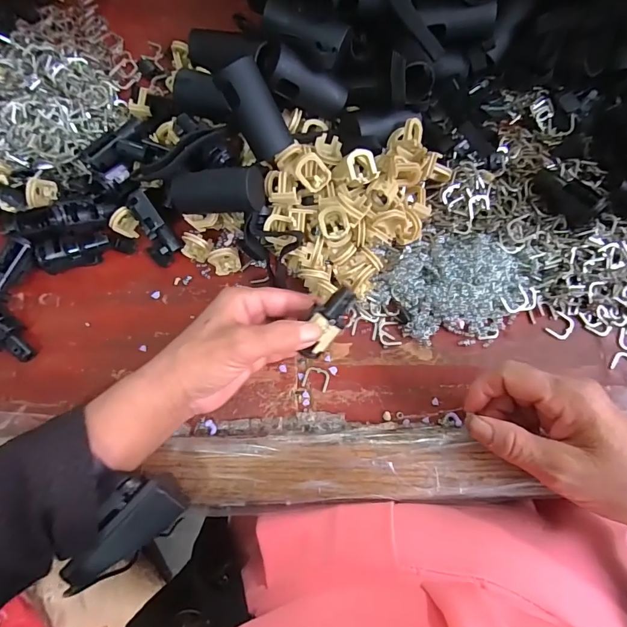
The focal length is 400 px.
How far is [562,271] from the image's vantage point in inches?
11.95

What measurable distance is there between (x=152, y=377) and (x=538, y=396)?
218mm

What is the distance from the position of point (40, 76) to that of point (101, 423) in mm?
319

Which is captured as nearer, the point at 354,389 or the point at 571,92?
the point at 354,389

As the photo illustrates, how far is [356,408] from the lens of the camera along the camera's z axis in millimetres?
299

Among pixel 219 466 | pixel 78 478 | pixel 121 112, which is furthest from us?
pixel 121 112

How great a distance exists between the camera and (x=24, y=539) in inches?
7.77

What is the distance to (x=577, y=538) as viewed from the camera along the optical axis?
245 mm

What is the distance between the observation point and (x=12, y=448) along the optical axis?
21.1cm

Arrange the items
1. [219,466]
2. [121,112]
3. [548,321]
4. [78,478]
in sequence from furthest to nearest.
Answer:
[121,112]
[548,321]
[219,466]
[78,478]

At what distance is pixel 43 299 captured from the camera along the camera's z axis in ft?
1.077

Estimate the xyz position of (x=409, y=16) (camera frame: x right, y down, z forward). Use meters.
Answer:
(0.069, -0.214, 0.290)

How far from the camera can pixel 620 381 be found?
0.980 feet

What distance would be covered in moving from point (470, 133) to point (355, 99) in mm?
96

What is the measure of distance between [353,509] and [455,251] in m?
0.199

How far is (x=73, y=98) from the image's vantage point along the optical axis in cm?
34.6

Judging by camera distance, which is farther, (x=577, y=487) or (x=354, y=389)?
(x=354, y=389)

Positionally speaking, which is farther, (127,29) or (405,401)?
(127,29)

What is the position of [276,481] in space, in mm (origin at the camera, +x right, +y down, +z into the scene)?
(-25, 115, 275)

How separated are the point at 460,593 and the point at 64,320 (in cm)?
32.2

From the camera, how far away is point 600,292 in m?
0.304

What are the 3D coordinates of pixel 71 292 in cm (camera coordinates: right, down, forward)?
(-19.8, -1.7, 33.0)

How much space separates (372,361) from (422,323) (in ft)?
0.156
